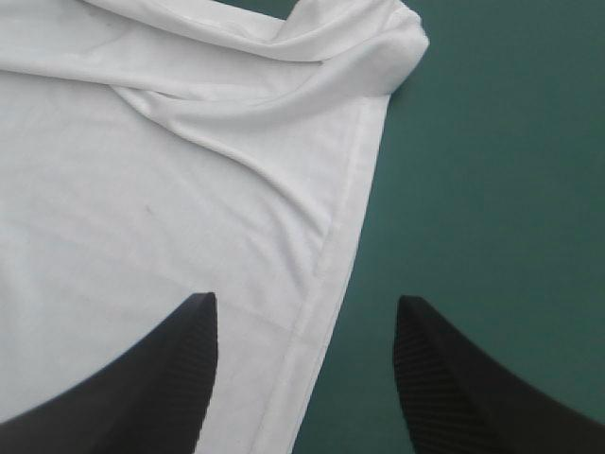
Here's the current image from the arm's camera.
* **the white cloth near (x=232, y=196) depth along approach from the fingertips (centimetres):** 20.6
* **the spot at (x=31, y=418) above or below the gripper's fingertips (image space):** below
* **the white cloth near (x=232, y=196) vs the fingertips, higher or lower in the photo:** higher
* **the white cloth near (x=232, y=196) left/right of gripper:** left
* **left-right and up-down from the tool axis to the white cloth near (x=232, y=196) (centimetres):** left 5.1, down 3.7
